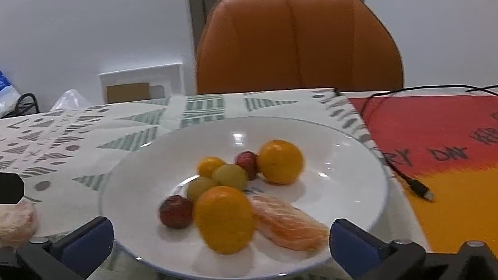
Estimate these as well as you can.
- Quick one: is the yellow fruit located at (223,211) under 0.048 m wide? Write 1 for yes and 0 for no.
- 1
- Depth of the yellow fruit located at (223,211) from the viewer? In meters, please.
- 0.200 m
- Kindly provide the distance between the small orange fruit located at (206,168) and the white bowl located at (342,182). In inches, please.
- 4.4 in
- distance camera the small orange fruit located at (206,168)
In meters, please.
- 0.284 m
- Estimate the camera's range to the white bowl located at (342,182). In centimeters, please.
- 24.6 cm
